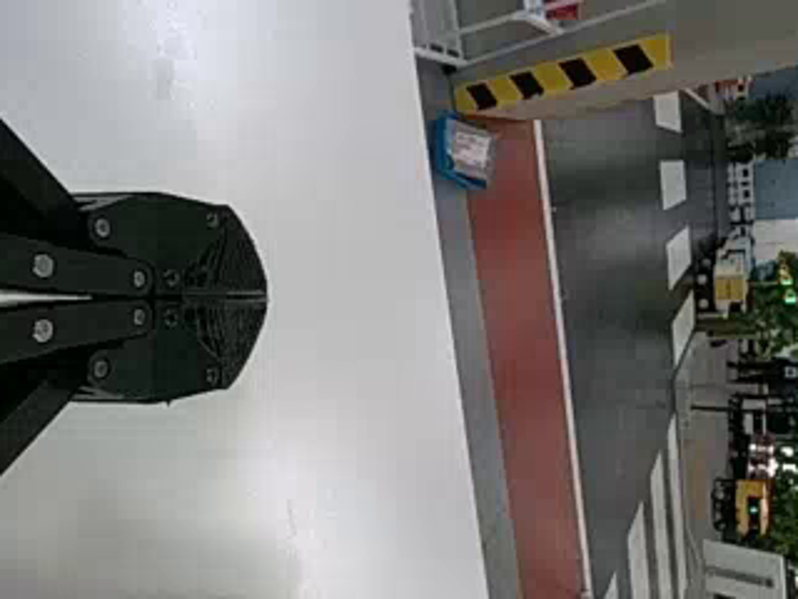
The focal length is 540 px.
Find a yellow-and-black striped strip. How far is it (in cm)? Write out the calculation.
Position in the image: (619, 61)
Edges: (458, 101), (669, 49)
Size in pixels = sqrt((669 - 458)**2 + (101 - 49)**2) = 217 px
Real size ~ 77.4 cm
Distance = focal length * real size / size in pixels = 540 * 77.4 / 217 = 192.6 cm
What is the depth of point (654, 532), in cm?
494.4
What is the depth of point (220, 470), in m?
0.296
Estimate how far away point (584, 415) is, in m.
3.467
